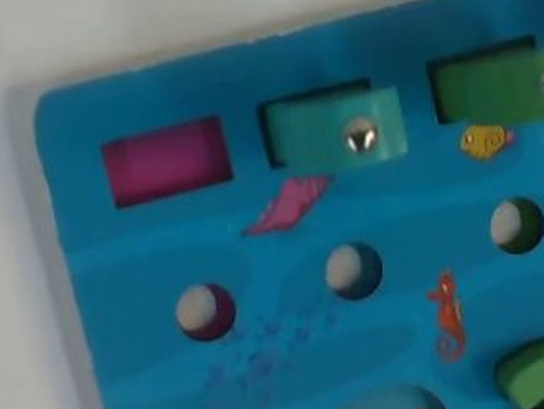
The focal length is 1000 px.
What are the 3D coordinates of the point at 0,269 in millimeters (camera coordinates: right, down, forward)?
(-58, 14, 216)

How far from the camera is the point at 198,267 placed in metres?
0.215

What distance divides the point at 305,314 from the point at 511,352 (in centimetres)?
4.7

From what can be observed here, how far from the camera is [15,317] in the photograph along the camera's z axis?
8.56 inches

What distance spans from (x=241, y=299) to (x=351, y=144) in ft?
0.168

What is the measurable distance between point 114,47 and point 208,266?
0.167 ft

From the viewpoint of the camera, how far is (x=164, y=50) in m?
0.215

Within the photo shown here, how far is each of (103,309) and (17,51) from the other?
5.7cm

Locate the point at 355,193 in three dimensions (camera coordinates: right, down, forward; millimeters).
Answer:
(18, -2, 217)

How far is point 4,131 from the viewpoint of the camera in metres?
0.213

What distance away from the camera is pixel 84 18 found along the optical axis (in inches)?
8.37

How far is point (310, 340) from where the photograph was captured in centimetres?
22.1

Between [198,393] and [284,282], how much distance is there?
0.098ft

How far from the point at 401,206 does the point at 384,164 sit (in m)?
0.010

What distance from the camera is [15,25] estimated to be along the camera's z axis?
211 millimetres

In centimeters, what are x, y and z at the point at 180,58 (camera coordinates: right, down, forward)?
(-1.9, -3.1, 20.9)

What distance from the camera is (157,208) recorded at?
212 millimetres

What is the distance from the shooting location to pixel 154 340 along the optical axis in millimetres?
216
